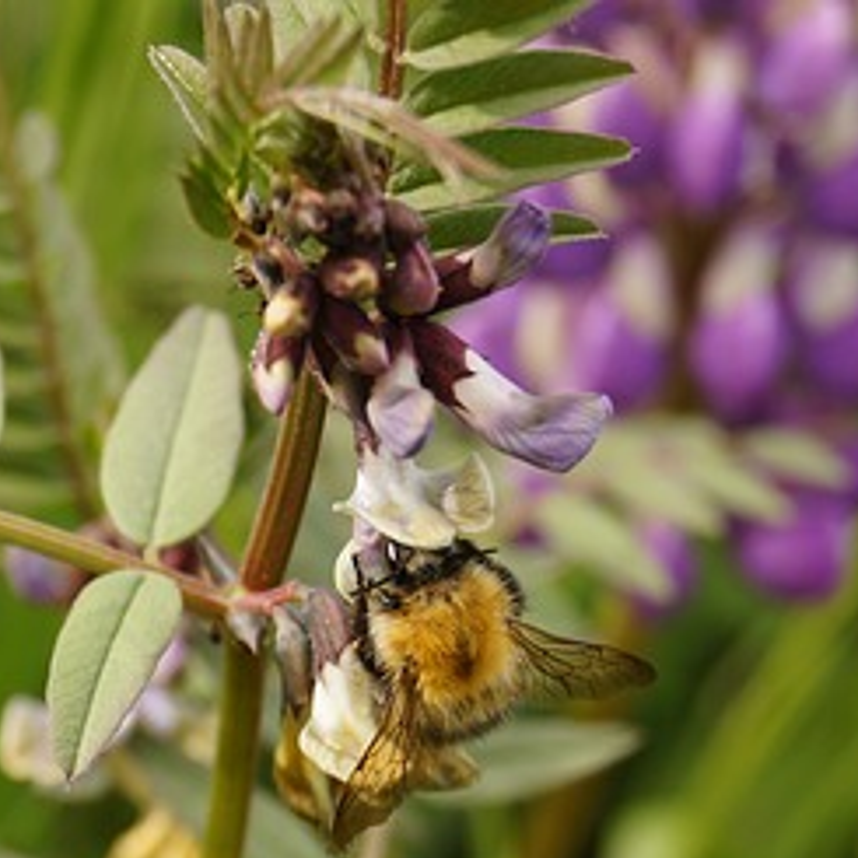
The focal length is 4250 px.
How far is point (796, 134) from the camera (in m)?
0.374
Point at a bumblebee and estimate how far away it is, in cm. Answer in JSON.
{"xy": [443, 677], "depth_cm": 22.7}
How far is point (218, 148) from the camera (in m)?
0.208
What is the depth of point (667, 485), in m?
0.315
